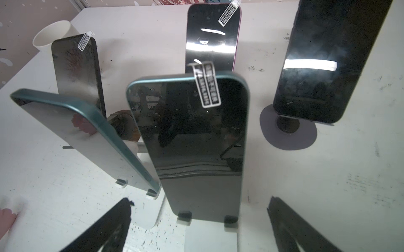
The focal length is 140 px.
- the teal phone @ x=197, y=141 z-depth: 10 centimetres
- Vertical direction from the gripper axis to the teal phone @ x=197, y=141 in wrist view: Up
